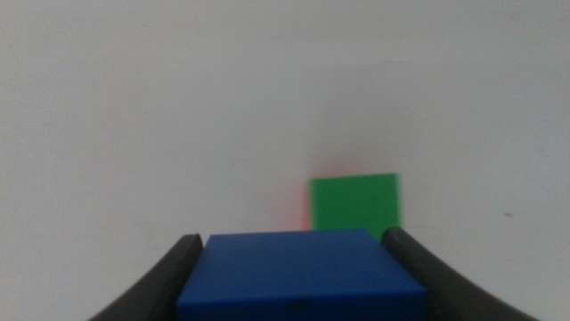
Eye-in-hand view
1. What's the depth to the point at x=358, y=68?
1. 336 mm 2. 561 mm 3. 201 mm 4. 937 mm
1.
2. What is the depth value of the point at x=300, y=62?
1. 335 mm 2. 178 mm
1.
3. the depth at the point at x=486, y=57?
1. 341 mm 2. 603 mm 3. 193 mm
1.
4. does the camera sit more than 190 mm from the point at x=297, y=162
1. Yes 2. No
1.
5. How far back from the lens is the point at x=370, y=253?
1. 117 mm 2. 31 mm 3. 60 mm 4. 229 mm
1.
